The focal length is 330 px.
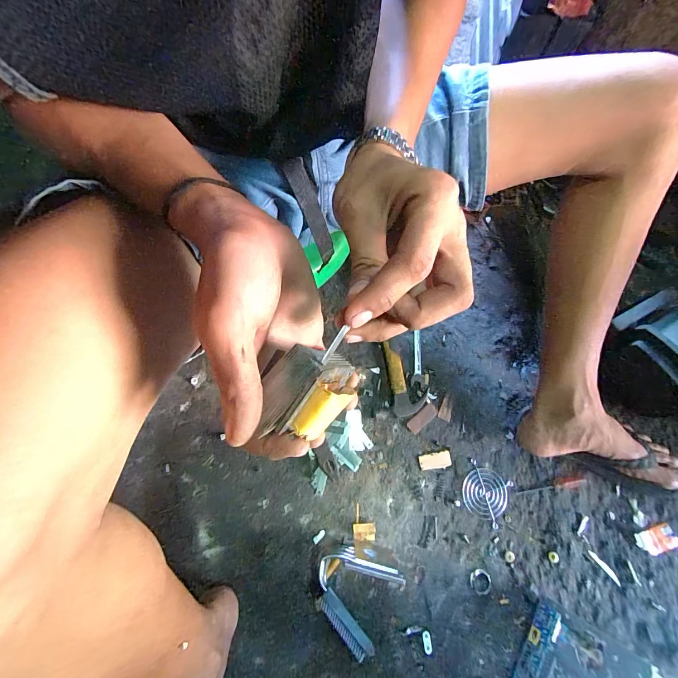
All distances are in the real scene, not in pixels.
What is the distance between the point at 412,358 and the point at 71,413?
51.5 centimetres

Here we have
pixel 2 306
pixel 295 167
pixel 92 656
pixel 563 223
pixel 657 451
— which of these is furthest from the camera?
pixel 657 451

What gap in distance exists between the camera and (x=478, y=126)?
1.238ft

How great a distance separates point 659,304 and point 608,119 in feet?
0.985

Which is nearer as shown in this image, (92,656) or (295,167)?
(92,656)

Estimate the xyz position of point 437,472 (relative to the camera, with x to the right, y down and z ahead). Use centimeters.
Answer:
(16.2, 21.5, 55.0)

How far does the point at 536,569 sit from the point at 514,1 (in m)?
0.903

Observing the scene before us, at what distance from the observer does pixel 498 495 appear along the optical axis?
54.3 centimetres

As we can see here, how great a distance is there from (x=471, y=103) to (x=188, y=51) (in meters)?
0.324

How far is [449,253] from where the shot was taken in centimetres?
19.1

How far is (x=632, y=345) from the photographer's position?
53.1 centimetres

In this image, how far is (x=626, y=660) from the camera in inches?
14.33

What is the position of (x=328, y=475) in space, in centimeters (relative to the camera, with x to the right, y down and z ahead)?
(-1.5, 21.3, 53.8)

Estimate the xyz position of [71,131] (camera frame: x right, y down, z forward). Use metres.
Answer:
(-0.182, -0.142, 0.222)

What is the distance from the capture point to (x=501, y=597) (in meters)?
0.512

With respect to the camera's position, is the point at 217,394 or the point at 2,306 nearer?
the point at 2,306

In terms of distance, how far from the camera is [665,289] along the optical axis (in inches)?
19.73

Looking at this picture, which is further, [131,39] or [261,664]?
[261,664]

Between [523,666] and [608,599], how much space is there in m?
0.169

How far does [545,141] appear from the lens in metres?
0.437

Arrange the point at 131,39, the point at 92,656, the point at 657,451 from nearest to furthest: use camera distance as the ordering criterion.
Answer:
the point at 131,39 → the point at 92,656 → the point at 657,451

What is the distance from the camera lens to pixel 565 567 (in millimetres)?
524

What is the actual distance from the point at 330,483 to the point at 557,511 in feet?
1.209
